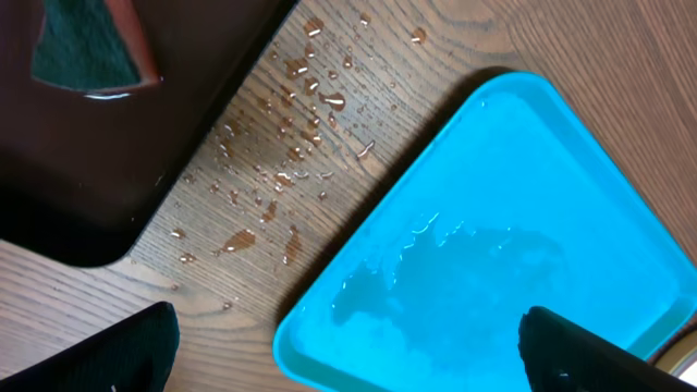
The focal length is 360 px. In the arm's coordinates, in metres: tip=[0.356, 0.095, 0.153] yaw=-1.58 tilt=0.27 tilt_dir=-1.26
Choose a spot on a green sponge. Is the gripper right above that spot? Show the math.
Green sponge: pixel (81, 49)
Spot straight below the gripper: (289, 162)
Gap right in the picture ≈ -0.097 m
Gap up in the picture ≈ 0.069 m
Picture right, in the arm's axes = (cos(yaw), sin(yaw)) = (cos(-1.58), sin(-1.58)) = (-0.009, -1.000)
Picture up, in the arm's axes = (-sin(yaw), cos(yaw)) = (1.000, -0.009)
Move = gap right × picture right + gap up × picture up = -0.097 × (-0.009, -1.000) + 0.069 × (1.000, -0.009) = (0.070, 0.096) m
Goal = tip + move = (0.356, 0.095) + (0.070, 0.096) = (0.426, 0.191) m
Length of the move = √(0.070² + 0.096²) = 0.119 m
Lined up (within 0.02 m)? 0.119 ≥ 0.02, so no
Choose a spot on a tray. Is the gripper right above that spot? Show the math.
Tray: pixel (349, 354)
Spot straight below the gripper: (289, 162)
Gap right in the picture ≈ 0.045 m
Gap up in the picture ≈ -0.180 m
Picture right, in the arm's axes = (cos(yaw), sin(yaw)) = (cos(-1.58), sin(-1.58)) = (-0.009, -1.000)
Picture up, in the arm's axes = (-sin(yaw), cos(yaw)) = (1.000, -0.009)
Move = gap right × picture right + gap up × picture up = 0.045 × (-0.009, -1.000) + (-0.180) × (1.000, -0.009) = (-0.180, -0.043) m
Goal = tip + move = (0.356, 0.095) + (-0.180, -0.043) = (0.176, 0.052) m
Length of the move = √((-0.180)² + (-0.043)²) = 0.185 m
Lined up (within 0.02 m)? 0.185 ≥ 0.02, so no
